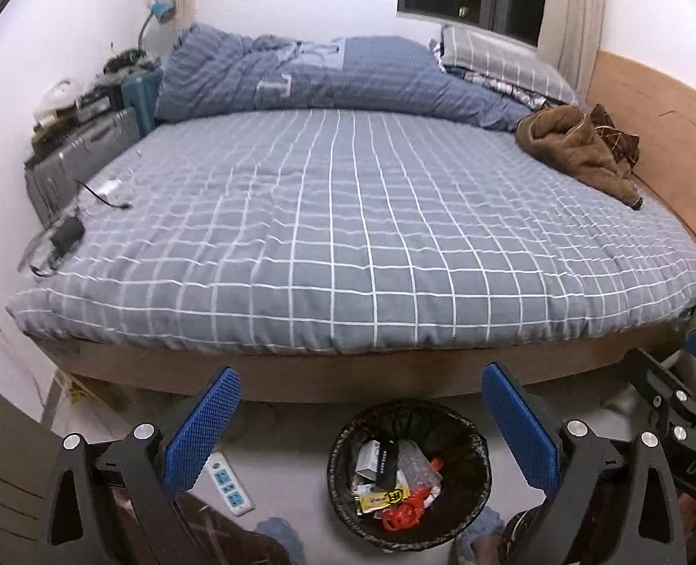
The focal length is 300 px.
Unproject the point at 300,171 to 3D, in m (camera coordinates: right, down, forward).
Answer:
(-0.094, -0.216, 0.553)

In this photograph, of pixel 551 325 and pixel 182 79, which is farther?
pixel 182 79

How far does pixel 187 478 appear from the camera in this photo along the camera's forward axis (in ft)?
0.218

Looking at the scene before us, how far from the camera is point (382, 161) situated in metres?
0.611

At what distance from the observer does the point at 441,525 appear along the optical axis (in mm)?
374

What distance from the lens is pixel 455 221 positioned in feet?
1.479

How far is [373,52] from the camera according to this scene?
2.852 ft

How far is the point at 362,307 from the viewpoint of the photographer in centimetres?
33.8

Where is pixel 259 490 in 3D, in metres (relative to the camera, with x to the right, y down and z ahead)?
(-0.217, 0.496, 0.573)

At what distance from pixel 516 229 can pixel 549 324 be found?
173 mm

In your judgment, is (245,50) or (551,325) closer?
(551,325)

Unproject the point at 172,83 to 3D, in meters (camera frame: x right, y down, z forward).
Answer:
(-0.630, -0.705, 0.759)

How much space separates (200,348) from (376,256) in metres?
0.253

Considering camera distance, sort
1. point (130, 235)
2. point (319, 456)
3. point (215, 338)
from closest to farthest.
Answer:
point (215, 338) < point (130, 235) < point (319, 456)

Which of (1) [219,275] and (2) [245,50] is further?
(2) [245,50]

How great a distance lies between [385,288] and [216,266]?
215 millimetres

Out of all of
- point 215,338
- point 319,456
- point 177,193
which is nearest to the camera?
point 215,338

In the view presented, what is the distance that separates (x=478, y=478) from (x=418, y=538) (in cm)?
15.1

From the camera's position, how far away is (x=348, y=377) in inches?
17.13

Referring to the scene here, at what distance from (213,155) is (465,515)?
2.997 feet

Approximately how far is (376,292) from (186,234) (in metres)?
0.287

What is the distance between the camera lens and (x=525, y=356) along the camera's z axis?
42.9 cm

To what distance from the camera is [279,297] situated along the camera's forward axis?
337 millimetres
